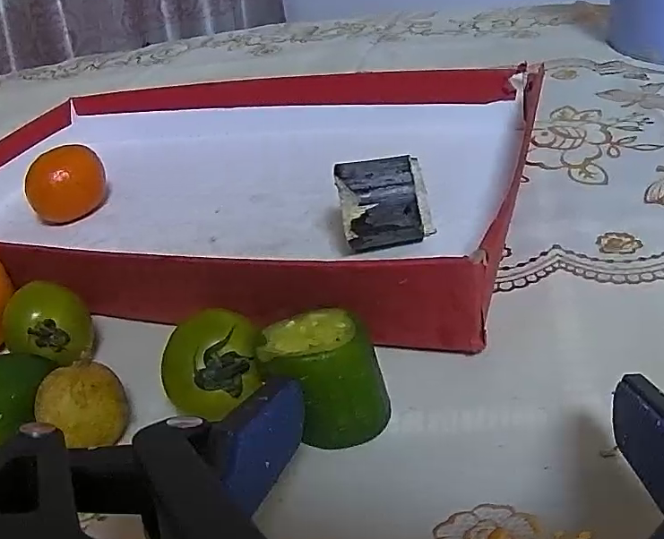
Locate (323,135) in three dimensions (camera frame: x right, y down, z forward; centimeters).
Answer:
(-0.5, -7.5, 37.4)

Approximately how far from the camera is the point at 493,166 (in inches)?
12.14

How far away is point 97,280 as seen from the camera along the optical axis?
0.790 feet

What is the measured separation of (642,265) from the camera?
227 mm

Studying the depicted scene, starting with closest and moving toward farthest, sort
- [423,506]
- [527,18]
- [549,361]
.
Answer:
[423,506], [549,361], [527,18]

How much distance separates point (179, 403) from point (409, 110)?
22.7 cm

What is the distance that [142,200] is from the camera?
34.1 cm

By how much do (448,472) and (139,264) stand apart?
0.410ft

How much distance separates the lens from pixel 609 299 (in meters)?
0.214

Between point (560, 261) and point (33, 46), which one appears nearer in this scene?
point (560, 261)

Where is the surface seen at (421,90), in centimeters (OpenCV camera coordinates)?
(4.7, -9.7, 35.2)

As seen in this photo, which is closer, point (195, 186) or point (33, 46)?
point (195, 186)

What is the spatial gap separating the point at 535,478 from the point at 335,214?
167mm

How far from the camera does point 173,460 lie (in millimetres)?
86

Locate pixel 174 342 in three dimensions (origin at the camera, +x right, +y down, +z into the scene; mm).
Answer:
(-46, 21, 191)

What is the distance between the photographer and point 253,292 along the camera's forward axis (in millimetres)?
217

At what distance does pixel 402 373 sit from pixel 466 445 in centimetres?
3.7

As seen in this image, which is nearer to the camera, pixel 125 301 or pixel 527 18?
pixel 125 301

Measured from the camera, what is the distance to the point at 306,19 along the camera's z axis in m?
1.372

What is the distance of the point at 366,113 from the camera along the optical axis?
1.200 ft

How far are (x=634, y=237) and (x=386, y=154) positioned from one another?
142 millimetres

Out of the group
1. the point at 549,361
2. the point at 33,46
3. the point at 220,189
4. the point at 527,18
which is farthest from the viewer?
the point at 33,46

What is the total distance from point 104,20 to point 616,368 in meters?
1.139
